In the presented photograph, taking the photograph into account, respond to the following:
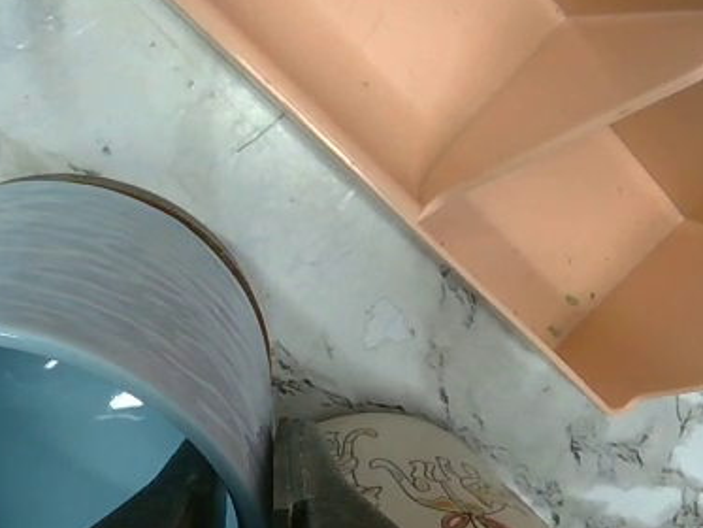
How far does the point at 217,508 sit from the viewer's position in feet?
0.38

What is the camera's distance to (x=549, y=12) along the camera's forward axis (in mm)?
184

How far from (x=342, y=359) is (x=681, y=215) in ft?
0.37

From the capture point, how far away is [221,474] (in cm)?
10.5

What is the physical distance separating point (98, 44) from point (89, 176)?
0.03m

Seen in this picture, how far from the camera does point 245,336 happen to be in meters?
0.15

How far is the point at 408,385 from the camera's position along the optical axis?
0.23 metres

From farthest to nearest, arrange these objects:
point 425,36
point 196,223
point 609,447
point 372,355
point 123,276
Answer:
1. point 609,447
2. point 372,355
3. point 196,223
4. point 425,36
5. point 123,276

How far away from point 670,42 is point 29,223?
11.9 centimetres

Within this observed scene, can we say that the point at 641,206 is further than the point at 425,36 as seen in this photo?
Yes

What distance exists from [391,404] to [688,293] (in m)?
0.09

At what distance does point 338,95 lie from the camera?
6.95 inches

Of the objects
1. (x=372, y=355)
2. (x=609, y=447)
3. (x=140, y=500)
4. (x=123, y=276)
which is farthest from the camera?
(x=609, y=447)

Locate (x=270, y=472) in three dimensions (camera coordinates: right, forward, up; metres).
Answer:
(-0.013, 0.120, -0.035)

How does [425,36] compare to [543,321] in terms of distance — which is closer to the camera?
[425,36]

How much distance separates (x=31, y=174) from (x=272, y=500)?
119 millimetres

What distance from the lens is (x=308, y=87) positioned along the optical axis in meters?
0.17

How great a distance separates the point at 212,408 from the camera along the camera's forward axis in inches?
4.30

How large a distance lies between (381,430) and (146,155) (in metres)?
0.10

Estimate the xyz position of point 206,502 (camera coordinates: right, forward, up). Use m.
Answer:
(-0.020, 0.099, -0.033)

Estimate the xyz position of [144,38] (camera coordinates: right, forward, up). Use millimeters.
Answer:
(-52, 188, 56)

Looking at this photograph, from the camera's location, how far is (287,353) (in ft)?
0.72

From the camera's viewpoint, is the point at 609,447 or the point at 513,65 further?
the point at 609,447
